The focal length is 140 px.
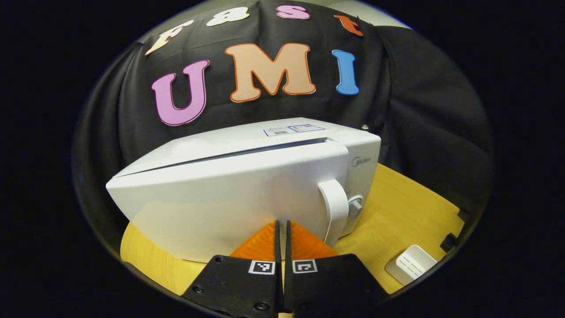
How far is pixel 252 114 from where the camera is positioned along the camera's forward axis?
48.2cm

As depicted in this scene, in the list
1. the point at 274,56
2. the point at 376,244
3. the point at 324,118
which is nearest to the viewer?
the point at 376,244

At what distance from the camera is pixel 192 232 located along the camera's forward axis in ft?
0.415

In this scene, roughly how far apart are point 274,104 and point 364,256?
1.886 ft

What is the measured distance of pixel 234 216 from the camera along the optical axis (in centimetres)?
12.5

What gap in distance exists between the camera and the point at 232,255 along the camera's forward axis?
0.076 m

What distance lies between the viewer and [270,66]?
411 millimetres

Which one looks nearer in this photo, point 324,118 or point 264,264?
point 264,264

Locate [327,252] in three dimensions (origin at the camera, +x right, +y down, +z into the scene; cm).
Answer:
(3.3, 7.5, 8.0)

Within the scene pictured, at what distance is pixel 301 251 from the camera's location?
84 mm

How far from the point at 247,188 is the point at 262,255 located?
6.3 centimetres

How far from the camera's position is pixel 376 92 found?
0.539 meters

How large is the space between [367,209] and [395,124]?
0.673m

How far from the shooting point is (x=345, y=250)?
0.206 meters

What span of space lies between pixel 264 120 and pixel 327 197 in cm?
44.9

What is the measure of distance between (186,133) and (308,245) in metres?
0.571

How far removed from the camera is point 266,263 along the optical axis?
0.210ft

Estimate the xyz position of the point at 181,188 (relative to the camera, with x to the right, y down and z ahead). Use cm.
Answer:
(-9.1, 2.7, 10.1)

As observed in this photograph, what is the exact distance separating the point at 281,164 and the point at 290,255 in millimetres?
80

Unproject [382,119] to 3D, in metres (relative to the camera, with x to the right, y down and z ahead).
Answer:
(0.574, -0.279, 0.636)

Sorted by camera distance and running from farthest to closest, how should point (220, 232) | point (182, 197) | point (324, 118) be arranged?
point (324, 118)
point (220, 232)
point (182, 197)

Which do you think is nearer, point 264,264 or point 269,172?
point 264,264
